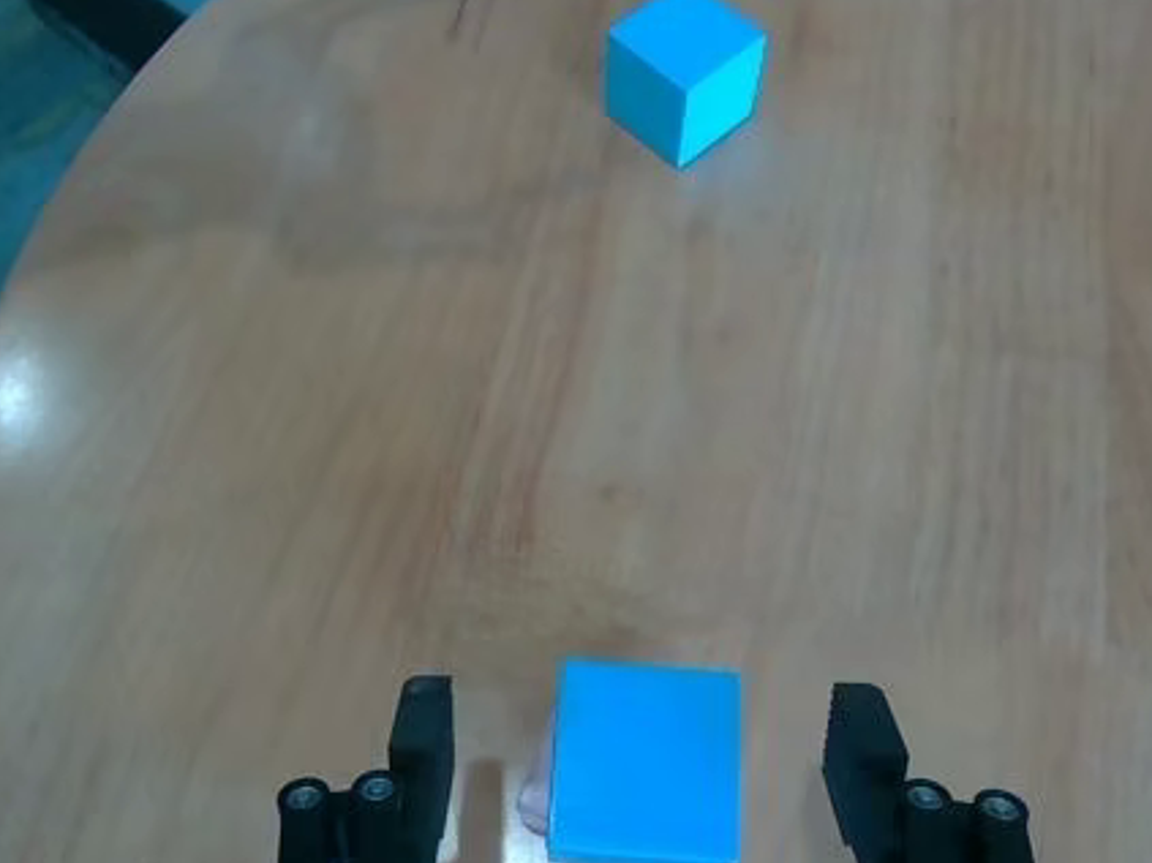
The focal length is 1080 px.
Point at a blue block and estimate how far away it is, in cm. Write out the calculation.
Location: (684, 66)
Opposite edges: (624, 128), (737, 15)
Size in the image = √((737 − 624)² + (128 − 15)²) = 160 px
True size ≈ 4.3 cm
Depth = focal length × true size ÷ size in the image = 1080 × 4.3 ÷ 160 = 29.0 cm
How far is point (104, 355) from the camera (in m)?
0.276
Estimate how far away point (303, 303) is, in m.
0.282
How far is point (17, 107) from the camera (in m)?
1.346
